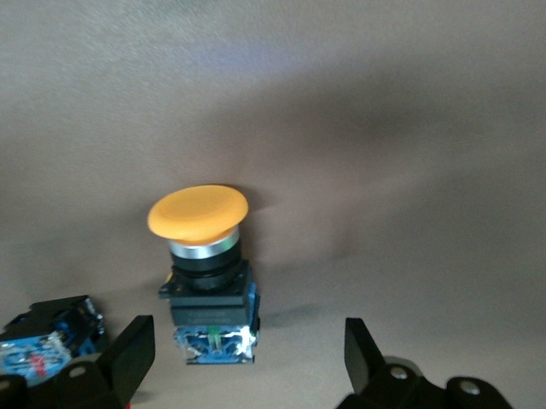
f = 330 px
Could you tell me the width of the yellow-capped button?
3.7 cm
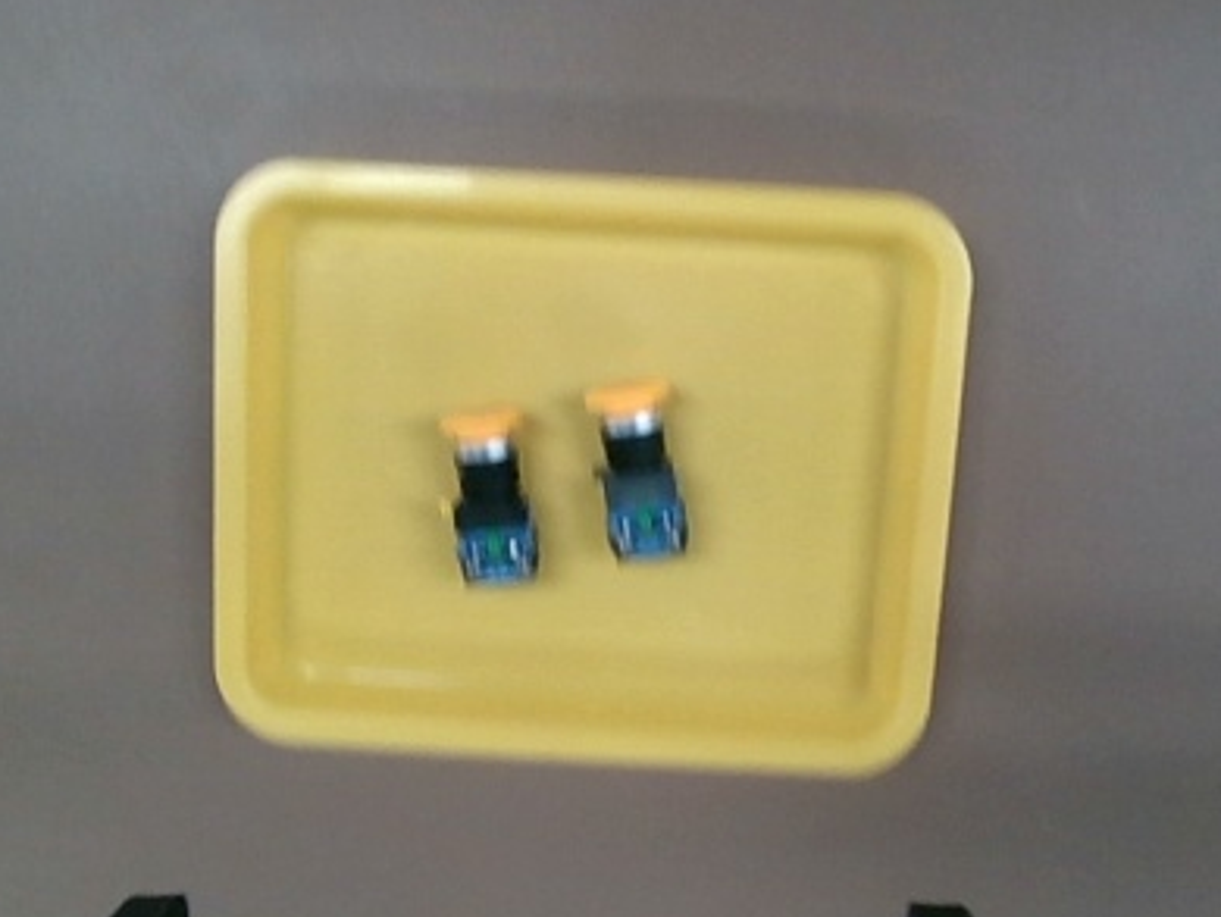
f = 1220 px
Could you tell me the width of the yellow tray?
33.2 cm
